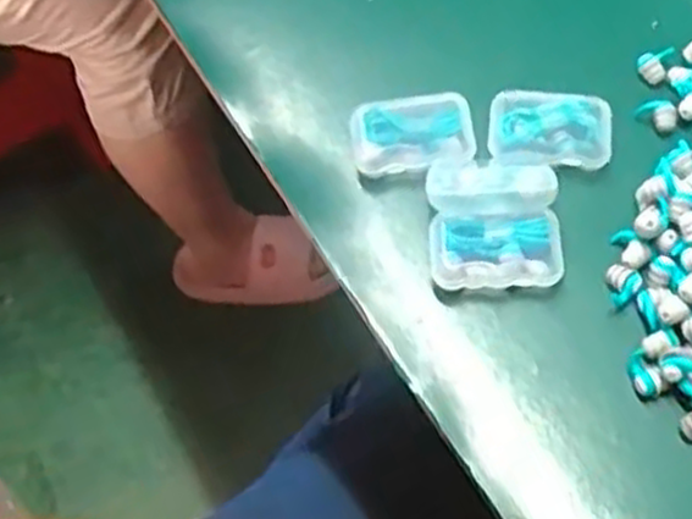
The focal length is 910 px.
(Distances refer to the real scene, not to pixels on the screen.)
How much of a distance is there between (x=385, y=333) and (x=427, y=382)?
0.090 feet

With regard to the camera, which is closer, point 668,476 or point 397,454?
point 668,476

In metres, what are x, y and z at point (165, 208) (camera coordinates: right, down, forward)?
(-0.209, -0.061, 1.081)

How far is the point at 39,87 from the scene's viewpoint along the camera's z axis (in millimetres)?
1172

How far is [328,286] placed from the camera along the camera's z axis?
3.861 feet

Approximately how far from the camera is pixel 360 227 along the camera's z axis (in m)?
0.399

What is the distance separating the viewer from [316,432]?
23.07 inches

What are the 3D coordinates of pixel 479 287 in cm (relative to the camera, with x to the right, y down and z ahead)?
(5.6, 1.2, 37.7)

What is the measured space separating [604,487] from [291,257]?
32.26 inches

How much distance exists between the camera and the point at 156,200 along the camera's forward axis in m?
1.074

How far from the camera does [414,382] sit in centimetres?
36.9

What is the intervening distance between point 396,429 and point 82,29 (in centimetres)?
51.7

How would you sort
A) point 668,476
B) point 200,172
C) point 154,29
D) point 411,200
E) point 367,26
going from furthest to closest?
1. point 200,172
2. point 154,29
3. point 367,26
4. point 411,200
5. point 668,476

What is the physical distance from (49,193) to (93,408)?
0.306m

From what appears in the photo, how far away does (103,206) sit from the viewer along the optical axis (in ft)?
4.149

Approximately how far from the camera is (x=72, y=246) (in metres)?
1.285

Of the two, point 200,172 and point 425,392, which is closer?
point 425,392

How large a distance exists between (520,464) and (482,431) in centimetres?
1.9

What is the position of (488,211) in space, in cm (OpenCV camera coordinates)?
(6.1, -2.0, 38.4)

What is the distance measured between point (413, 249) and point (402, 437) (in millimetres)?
208

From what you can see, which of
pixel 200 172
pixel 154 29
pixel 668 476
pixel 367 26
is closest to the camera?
pixel 668 476

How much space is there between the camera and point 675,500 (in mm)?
337

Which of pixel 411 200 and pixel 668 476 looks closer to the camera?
pixel 668 476
